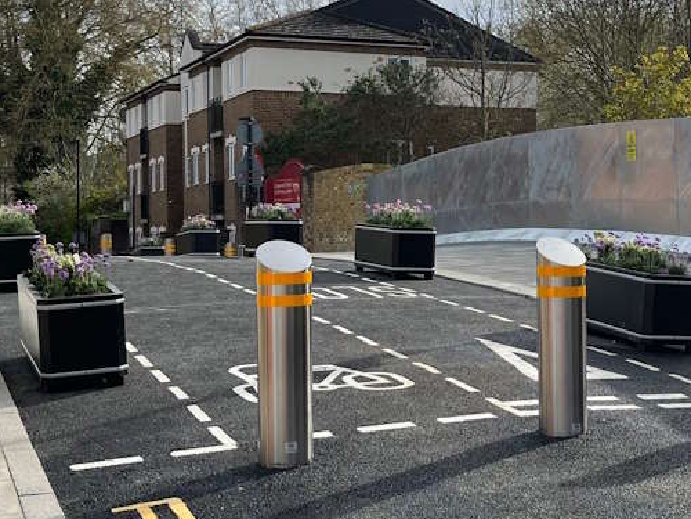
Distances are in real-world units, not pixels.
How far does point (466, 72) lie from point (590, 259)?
34.8 metres

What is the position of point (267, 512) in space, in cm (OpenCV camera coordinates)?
(-38, 128, 631)

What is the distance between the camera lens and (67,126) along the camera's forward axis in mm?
46994

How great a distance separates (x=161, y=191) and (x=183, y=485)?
57.7 m

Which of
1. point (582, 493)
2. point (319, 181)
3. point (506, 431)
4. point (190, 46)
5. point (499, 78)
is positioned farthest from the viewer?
point (190, 46)

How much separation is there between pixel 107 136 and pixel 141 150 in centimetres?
1744

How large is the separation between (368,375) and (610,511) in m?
4.09

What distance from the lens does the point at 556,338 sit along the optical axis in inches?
313

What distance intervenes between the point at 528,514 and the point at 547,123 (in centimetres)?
4191

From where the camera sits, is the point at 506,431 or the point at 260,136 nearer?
the point at 506,431

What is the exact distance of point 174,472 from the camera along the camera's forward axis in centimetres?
716

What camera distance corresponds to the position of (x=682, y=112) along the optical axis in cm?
2980

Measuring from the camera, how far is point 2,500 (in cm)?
672

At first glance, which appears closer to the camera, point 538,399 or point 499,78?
point 538,399

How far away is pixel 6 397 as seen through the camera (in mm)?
9595

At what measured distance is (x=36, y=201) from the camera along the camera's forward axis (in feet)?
161

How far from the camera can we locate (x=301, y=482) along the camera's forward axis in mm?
6894

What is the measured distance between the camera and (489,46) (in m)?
47.1

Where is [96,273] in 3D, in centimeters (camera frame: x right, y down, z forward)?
(-202, 12, 1052)

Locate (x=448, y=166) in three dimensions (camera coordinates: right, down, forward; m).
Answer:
(2.71, -2.43, 32.20)

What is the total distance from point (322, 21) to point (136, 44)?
730cm

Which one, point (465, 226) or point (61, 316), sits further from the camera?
point (465, 226)

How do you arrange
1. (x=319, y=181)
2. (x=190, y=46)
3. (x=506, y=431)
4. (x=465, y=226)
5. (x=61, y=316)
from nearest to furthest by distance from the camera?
(x=506, y=431), (x=61, y=316), (x=465, y=226), (x=319, y=181), (x=190, y=46)
